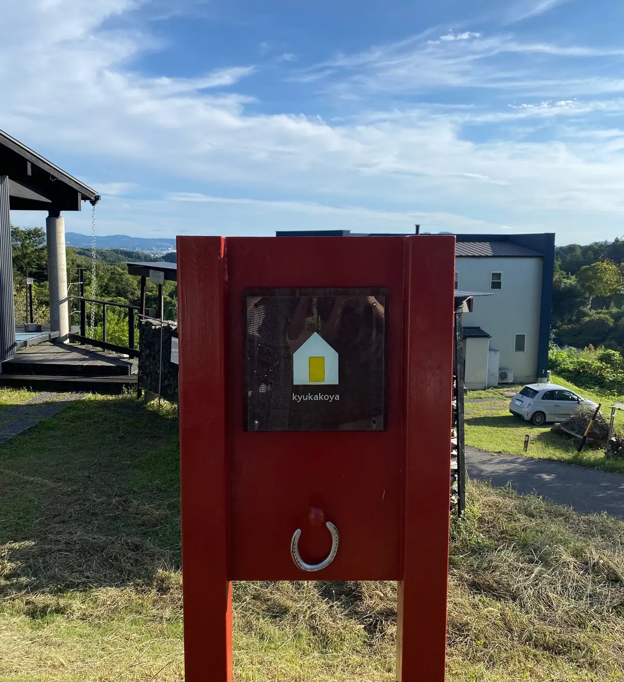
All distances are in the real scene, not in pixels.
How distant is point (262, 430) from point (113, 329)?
21.2m

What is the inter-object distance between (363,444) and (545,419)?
1760 centimetres

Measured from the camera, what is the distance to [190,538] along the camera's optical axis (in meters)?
1.70

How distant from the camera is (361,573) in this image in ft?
5.86

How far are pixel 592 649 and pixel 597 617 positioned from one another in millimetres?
455

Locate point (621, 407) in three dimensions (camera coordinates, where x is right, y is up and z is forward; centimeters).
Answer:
(739, -158, 1340)

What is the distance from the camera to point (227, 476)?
68.1 inches

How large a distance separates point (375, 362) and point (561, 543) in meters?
4.40

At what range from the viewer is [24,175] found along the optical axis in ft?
38.1

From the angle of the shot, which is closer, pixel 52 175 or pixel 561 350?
pixel 52 175

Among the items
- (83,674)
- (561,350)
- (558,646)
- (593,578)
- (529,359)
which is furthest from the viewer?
(561,350)

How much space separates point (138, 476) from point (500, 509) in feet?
13.4

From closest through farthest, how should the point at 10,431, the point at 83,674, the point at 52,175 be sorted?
the point at 83,674, the point at 10,431, the point at 52,175

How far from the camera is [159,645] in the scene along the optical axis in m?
3.39

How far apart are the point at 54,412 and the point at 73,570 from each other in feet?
16.8

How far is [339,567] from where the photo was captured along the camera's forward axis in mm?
1779

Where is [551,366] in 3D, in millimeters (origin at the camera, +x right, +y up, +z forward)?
(12825, -1351, 30062)

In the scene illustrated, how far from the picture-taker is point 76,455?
23.6ft

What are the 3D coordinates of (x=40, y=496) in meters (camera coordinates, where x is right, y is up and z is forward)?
(-2.80, -1.61, 5.79)

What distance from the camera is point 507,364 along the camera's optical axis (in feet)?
86.7

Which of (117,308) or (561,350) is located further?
(561,350)

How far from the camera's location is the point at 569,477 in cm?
1078

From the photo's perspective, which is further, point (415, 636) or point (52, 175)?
point (52, 175)
